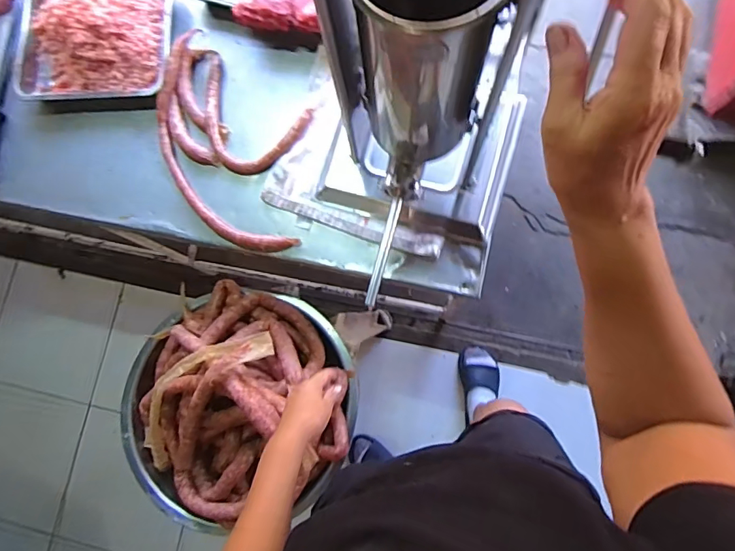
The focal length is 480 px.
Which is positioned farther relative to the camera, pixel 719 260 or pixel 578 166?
pixel 719 260

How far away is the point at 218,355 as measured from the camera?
830mm

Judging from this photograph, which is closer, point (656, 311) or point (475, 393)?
point (656, 311)

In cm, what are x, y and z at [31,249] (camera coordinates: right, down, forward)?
(-108.2, -8.5, 154.0)

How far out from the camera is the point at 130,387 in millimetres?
931

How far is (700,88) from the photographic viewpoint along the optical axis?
4.426 feet

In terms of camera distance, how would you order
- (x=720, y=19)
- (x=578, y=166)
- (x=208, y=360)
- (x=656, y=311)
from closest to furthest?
(x=578, y=166) < (x=656, y=311) < (x=208, y=360) < (x=720, y=19)

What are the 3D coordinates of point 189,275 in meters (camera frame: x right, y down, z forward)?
(-0.636, -0.001, 1.714)

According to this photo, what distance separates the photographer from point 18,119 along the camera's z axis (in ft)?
3.030

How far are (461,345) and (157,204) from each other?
3.030ft

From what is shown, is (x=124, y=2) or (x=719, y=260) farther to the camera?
(x=719, y=260)

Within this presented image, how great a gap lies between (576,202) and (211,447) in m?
0.863

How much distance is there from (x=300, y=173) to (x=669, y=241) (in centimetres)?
120.2

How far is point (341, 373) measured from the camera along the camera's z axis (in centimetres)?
90.1

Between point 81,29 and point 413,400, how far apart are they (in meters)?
1.149

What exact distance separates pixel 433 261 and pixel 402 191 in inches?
5.45

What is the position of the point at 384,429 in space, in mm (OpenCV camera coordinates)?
(48, 438, 1363)

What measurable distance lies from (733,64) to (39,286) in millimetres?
2095

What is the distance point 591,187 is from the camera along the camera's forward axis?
0.304 metres

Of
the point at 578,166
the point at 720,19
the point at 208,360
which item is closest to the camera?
the point at 578,166

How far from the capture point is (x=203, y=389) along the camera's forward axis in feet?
2.642

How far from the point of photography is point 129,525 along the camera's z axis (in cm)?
147.5

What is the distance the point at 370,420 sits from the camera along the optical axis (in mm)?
1363
